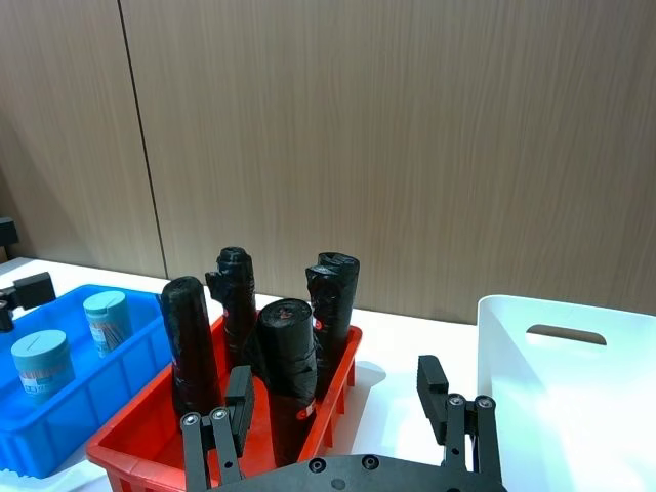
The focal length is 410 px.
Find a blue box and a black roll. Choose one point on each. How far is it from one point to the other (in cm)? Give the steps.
Blue box: pixel (39, 435), depth ≈ 35.4 cm
Black roll: pixel (197, 394), depth ≈ 39.0 cm
Offset in the image plane ≈ 13.1 cm
Depth offset = 39.0 - 35.4 = 3.6 cm
Total distance = √(offset in the image plane² + depth offset²) = √(13.1² + 3.6²) = 13.6 cm
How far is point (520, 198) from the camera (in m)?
0.525
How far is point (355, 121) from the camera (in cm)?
55.6
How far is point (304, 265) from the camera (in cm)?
66.3
